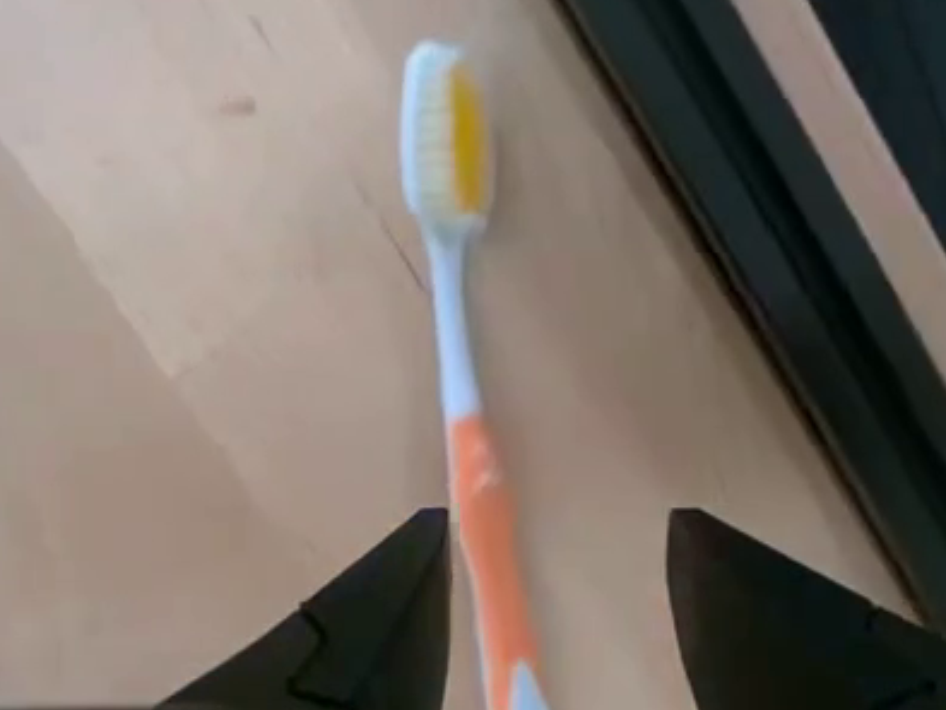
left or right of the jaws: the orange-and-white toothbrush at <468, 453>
left
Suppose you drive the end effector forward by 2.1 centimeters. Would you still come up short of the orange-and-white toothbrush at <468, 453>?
yep
